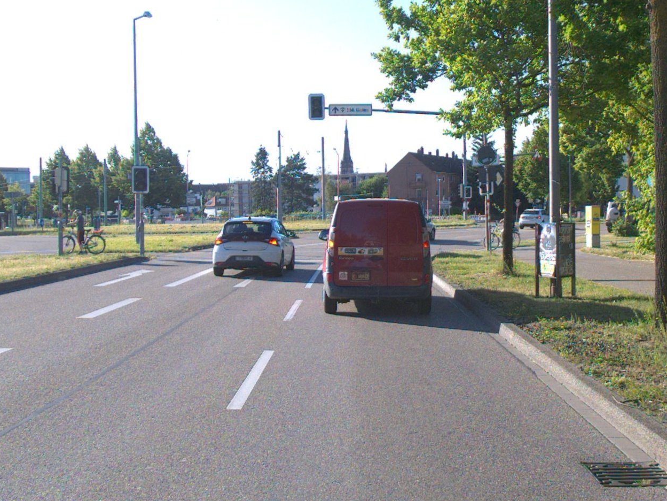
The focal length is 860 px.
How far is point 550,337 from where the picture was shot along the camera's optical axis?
394 inches

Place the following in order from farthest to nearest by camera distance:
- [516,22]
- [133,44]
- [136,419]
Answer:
[133,44] → [516,22] → [136,419]

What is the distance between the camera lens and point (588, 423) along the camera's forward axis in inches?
258

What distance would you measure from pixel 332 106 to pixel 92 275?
50.2 feet

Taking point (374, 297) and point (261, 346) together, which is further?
point (374, 297)

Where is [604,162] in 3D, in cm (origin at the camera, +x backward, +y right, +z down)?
(-4229, 1353, -418)

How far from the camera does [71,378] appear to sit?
27.0 feet

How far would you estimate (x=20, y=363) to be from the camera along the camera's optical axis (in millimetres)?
9026

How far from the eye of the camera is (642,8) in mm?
9955

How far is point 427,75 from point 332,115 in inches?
574

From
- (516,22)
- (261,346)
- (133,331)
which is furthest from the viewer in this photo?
(516,22)

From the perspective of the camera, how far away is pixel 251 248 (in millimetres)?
21107

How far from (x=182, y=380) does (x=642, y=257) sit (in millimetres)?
18666

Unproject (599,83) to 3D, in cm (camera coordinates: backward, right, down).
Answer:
(-1826, 575, -343)

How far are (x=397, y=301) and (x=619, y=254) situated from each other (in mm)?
14242

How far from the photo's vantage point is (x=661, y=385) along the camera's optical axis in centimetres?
714

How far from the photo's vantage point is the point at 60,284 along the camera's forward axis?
19.2m

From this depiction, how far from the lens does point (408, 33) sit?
58.7 ft

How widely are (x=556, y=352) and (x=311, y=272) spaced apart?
14.5 m

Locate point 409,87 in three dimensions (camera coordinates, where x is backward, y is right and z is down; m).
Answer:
(-20.45, 1.83, -3.70)

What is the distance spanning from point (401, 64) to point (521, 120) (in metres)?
3.22

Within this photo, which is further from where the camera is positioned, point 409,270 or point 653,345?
point 409,270

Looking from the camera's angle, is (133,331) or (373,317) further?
(373,317)
